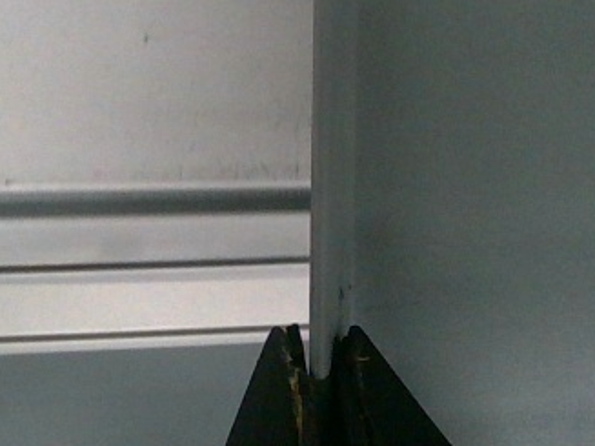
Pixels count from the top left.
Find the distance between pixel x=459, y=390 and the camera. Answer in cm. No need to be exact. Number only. 11
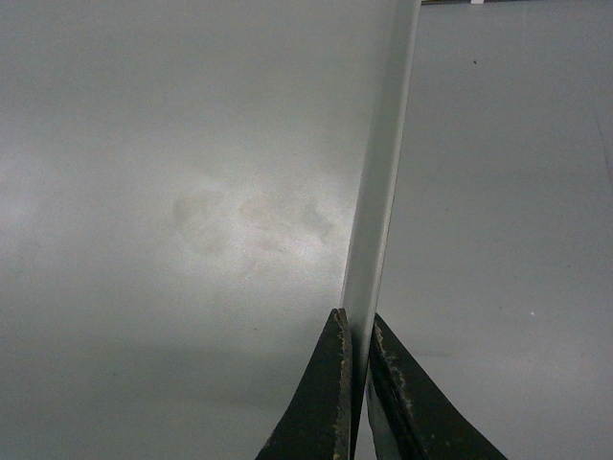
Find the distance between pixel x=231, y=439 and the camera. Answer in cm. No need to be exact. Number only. 11
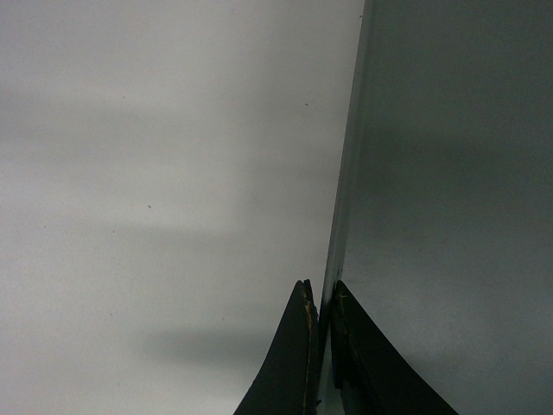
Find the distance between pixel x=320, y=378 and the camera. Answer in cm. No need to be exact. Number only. 8
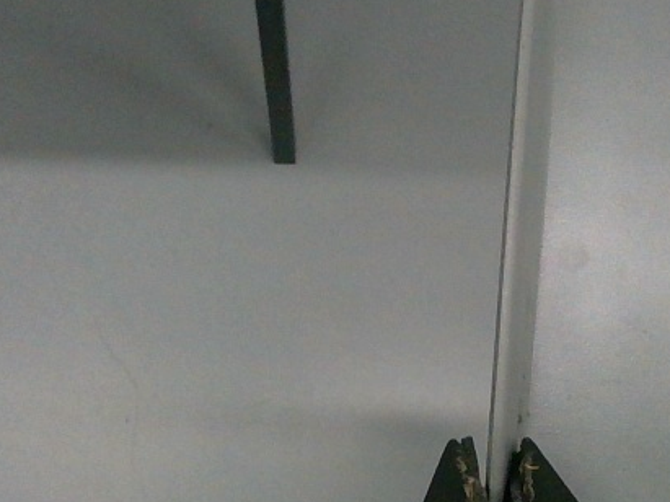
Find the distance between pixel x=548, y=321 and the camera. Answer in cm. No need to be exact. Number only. 12
